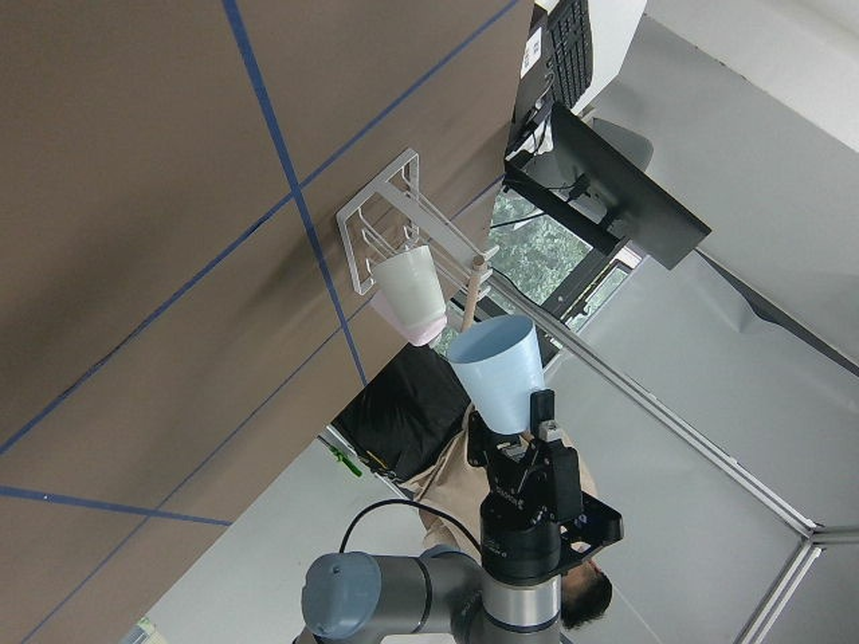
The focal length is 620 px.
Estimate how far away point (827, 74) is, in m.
2.078
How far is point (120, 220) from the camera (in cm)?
47.4
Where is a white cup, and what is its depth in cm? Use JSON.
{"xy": [493, 358], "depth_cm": 52.3}
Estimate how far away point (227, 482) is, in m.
1.076
